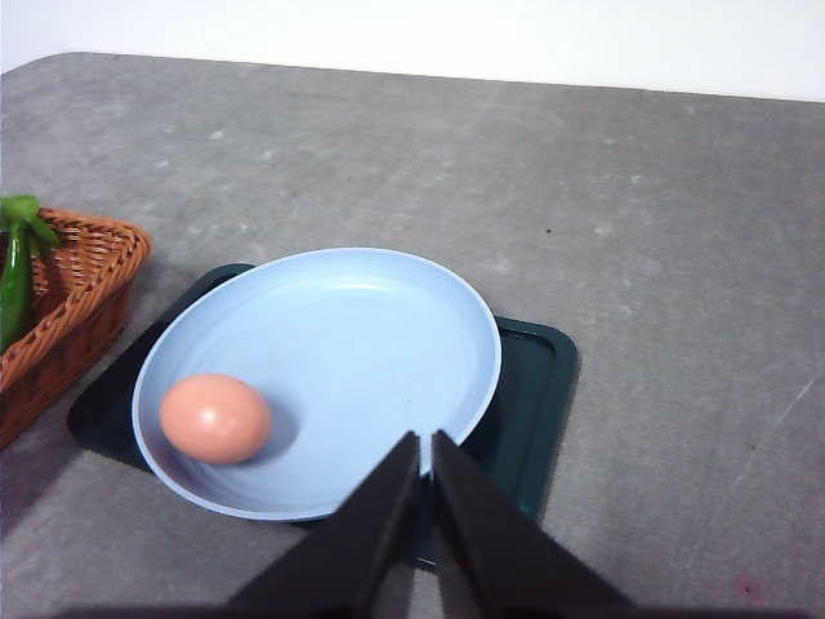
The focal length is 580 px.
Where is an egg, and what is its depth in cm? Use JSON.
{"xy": [215, 418], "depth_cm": 27.9}
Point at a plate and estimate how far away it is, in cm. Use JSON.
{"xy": [368, 344], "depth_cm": 36.1}
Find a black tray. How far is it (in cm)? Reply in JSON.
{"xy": [513, 441], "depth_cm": 30.9}
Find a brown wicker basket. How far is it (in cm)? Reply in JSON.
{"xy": [41, 357], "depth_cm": 30.5}
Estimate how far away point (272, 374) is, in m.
0.348
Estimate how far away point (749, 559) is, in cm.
26.0
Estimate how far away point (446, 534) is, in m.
0.091
